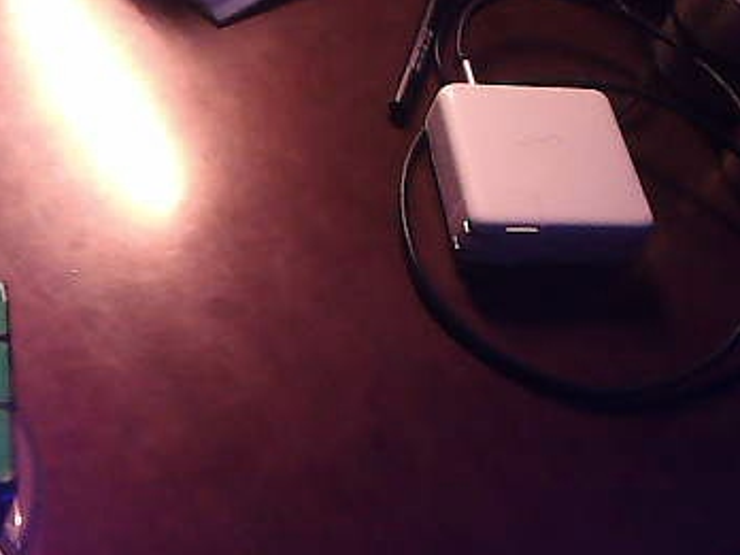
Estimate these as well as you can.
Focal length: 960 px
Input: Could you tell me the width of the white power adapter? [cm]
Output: Approx. 8.3 cm.
